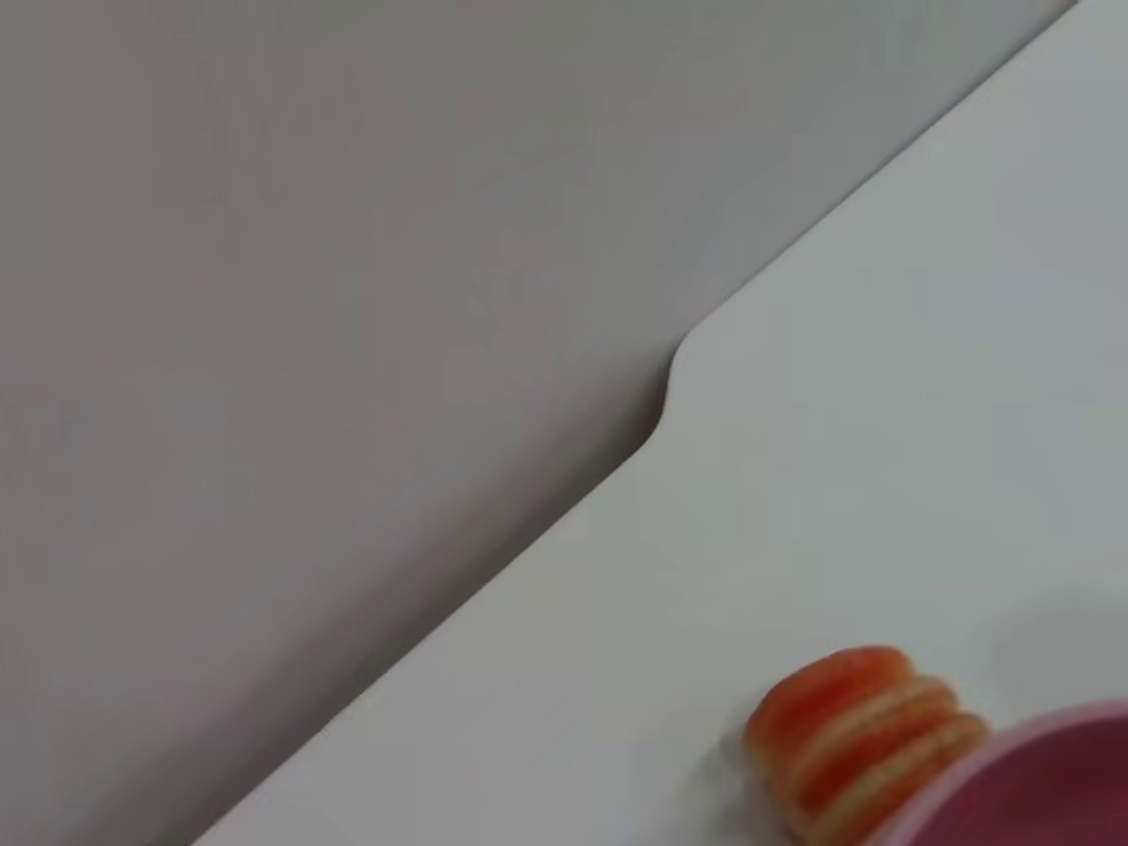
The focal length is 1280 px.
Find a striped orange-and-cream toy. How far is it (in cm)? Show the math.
Position in the image: (855, 731)
Edges: (774, 804), (922, 676)
Apparent size = sqrt((922 - 774)**2 + (804 - 676)**2) = 196 px
Real size ~ 5.2 cm
Distance from the camera = focal length * real size / apparent size = 1280 * 5.2 / 196 = 34.0 cm
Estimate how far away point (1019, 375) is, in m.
0.45
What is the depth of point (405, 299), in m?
0.36
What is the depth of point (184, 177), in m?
0.28
